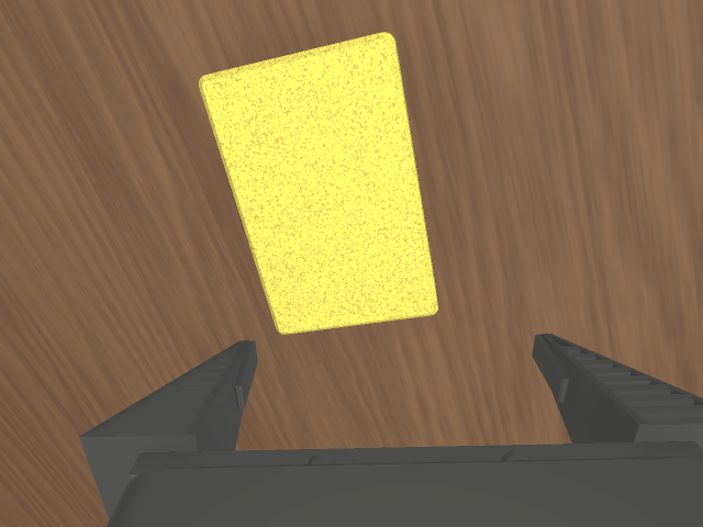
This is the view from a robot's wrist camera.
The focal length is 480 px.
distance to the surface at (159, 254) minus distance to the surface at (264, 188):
5.4 centimetres.
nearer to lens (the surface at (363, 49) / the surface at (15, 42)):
The surface at (363, 49).
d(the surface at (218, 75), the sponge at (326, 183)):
5.0 centimetres.
